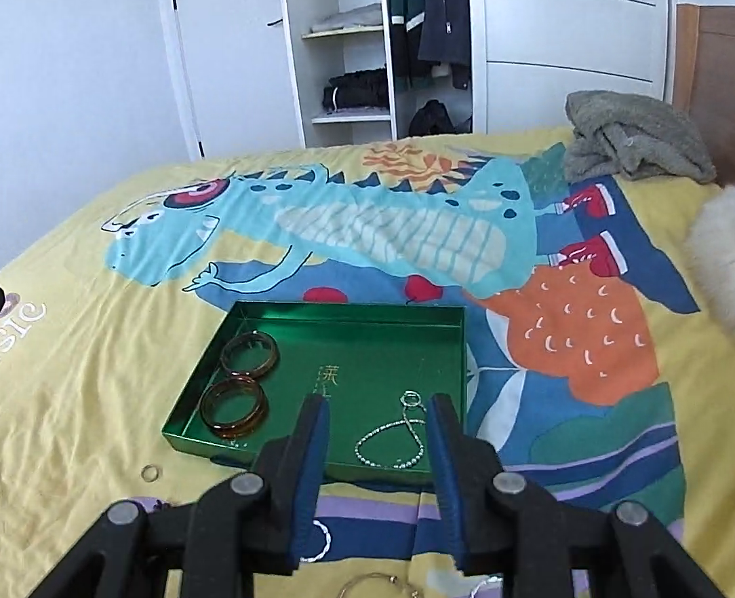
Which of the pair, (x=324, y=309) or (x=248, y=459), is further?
(x=324, y=309)

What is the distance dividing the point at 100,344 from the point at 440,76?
1.584 meters

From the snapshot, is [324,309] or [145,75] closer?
[324,309]

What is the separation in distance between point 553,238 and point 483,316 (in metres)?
0.233

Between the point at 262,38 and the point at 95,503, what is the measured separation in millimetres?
2315

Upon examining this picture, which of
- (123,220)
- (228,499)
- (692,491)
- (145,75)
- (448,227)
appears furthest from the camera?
(145,75)

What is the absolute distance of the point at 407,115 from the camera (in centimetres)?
164.0

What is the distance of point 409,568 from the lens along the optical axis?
0.285 meters

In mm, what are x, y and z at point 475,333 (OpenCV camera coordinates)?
(127, 41, 478)

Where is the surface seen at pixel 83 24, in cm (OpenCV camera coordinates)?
(-153.1, -144.8, 145.9)

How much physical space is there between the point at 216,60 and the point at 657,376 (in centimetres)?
258.8

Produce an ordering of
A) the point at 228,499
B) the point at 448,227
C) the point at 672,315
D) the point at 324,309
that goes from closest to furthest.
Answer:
the point at 228,499, the point at 672,315, the point at 324,309, the point at 448,227

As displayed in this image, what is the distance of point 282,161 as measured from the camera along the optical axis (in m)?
1.144

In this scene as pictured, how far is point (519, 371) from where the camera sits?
0.413 meters

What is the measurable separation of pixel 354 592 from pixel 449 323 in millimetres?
326

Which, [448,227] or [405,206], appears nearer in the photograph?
[448,227]

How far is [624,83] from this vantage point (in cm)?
113.2

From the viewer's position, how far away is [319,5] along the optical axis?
4.997 feet

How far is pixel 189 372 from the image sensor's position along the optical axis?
485mm

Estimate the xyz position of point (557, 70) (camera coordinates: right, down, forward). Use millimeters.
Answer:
(663, -804, 1195)

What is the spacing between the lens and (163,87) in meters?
2.162

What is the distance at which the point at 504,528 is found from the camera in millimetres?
67

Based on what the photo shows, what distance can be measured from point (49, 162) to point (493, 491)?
90.76 inches
